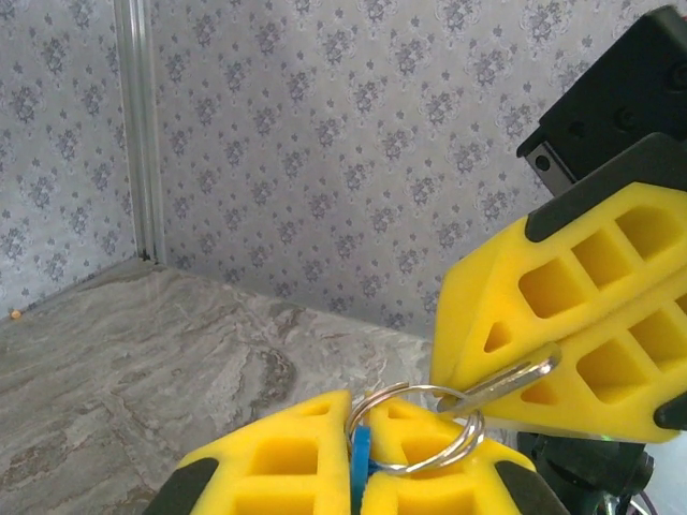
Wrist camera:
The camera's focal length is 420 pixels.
| est. distance the surface at 524,446 to the surface at 1,161 | 78.6 cm |
| the surface at 345,205 observed depth | 74.2 cm |
| the surface at 610,456 depth from viewpoint | 36.0 cm |
| viewer distance to the surface at 642,232 | 8.8 cm |
| the surface at 524,446 depth estimate | 49.8 cm |
| the surface at 1,161 distance to camera | 58.1 cm |
